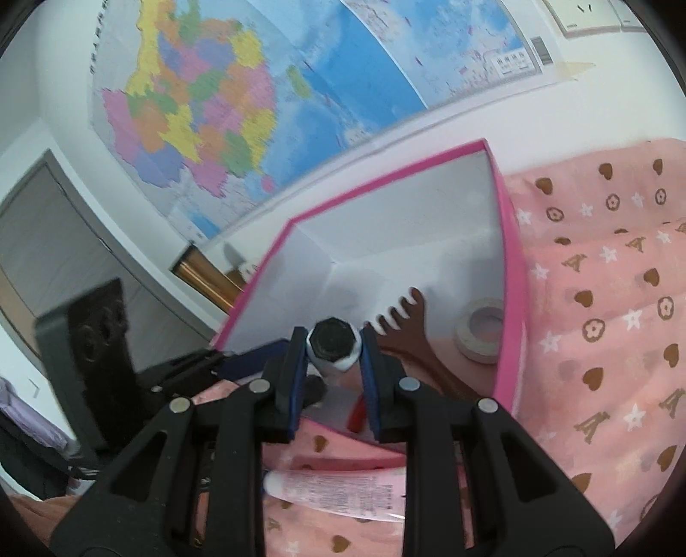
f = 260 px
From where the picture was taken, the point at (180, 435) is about 5 cm away.
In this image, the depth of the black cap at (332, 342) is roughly 12 cm.
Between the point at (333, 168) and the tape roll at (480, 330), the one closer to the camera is the tape roll at (480, 330).
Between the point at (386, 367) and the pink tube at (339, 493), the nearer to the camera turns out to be the point at (386, 367).
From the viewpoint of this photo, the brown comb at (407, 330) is 19 cm away.
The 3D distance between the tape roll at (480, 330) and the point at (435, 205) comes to 15 cm.
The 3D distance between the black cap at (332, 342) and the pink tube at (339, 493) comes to 14 cm.
